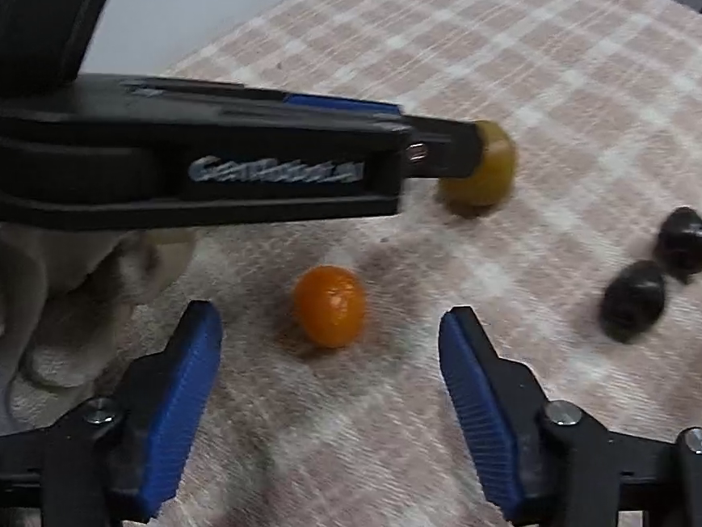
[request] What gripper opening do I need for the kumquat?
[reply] 2.5 cm
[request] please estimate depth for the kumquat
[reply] 16.3 cm
